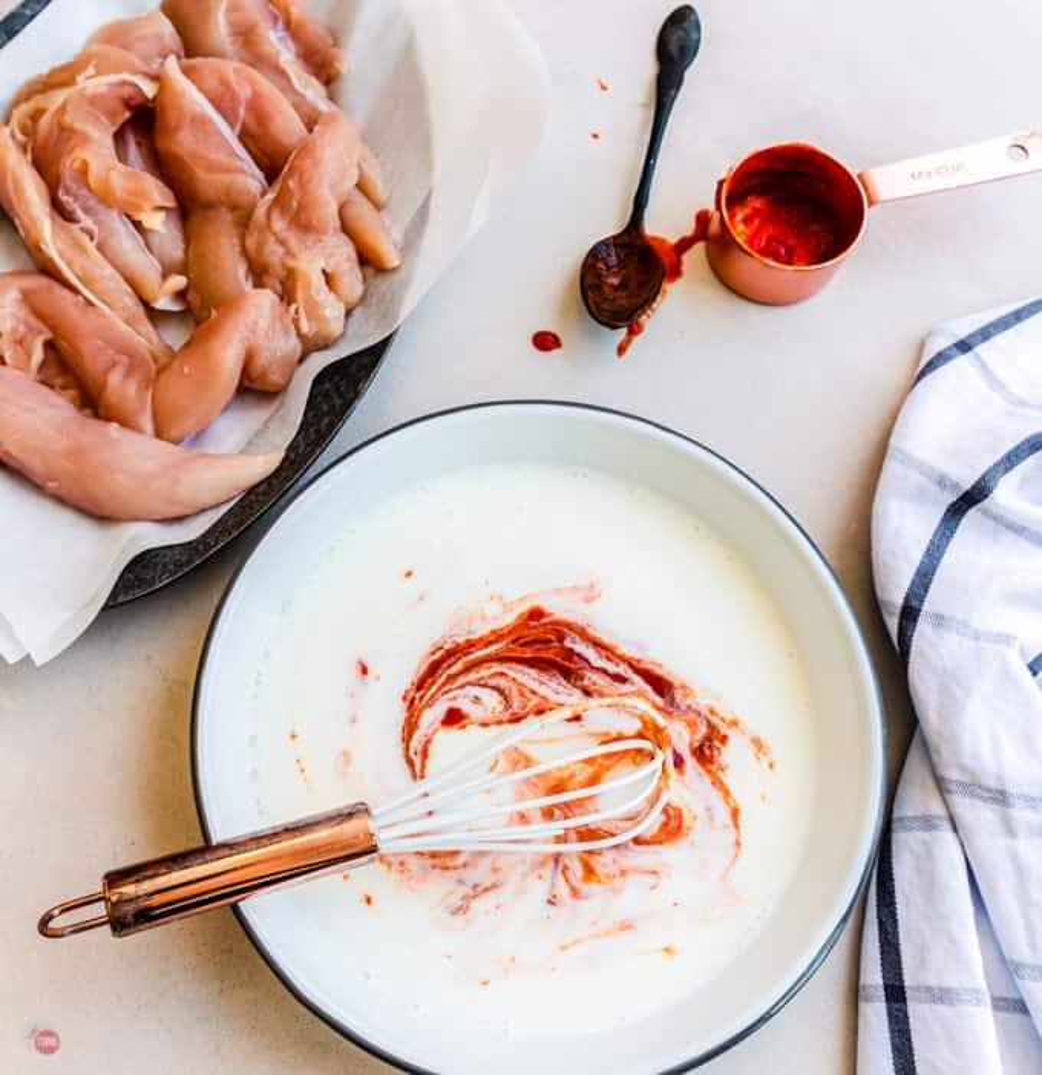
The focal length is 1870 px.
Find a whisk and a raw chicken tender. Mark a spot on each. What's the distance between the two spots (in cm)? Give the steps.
Whisk: pixel (386, 832), depth ~ 65.6 cm
Raw chicken tender: pixel (207, 190), depth ~ 73.7 cm
Difference across the image ~ 25.2 cm
Depth difference = 73.7 - 65.6 = 8.1 cm
Distance = sqrt(difference across the image**2 + depth difference**2) = sqrt(25.2**2 + 8.1**2) = 26.5 cm
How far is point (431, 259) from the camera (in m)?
0.747
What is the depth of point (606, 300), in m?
0.772
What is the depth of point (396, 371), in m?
0.775
